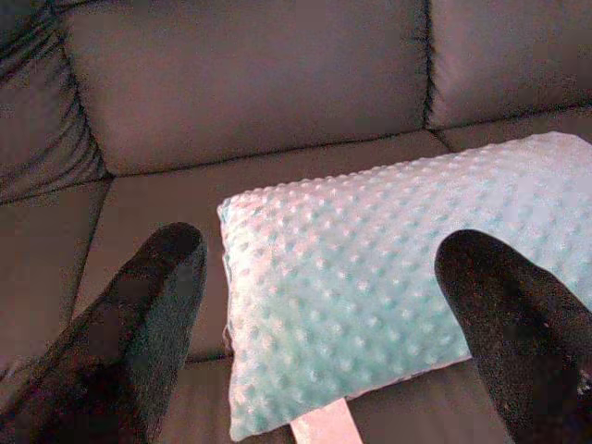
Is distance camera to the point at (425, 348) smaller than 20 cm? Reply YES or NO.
NO
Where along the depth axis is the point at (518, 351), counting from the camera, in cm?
Roughly 6.9 cm.
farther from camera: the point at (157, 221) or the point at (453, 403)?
The more distant is the point at (157, 221).
